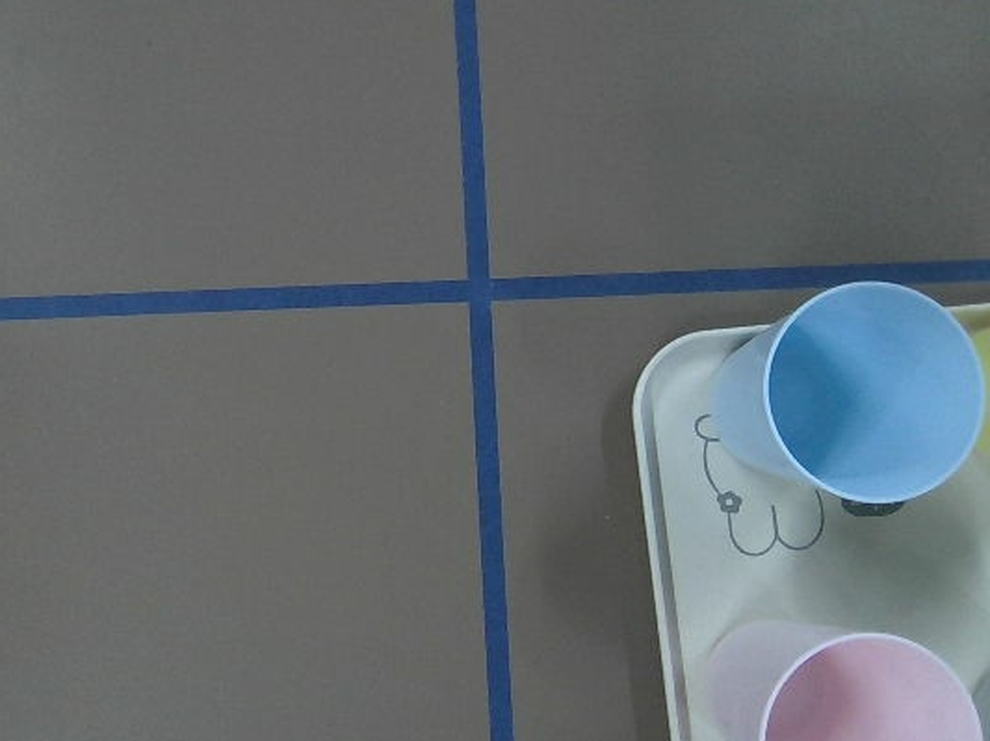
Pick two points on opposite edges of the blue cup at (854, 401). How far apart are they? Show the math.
Actual span: about 8.4 cm
Opposite edges: (793, 313), (919, 494)
Apparent span = sqrt((919 - 793)^2 + (494 - 313)^2) = 221 px
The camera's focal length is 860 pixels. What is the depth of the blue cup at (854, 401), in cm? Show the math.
Depth = focal length * actual span / apparent span = 860 * 8.4 / 221 = 32.7 cm
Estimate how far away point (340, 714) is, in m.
0.368
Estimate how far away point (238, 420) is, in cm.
37.7
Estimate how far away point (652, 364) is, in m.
0.367
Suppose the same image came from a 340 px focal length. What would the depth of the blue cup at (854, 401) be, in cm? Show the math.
Depth = focal length * actual span / apparent span = 340 * 8.4 / 221 = 12.9 cm
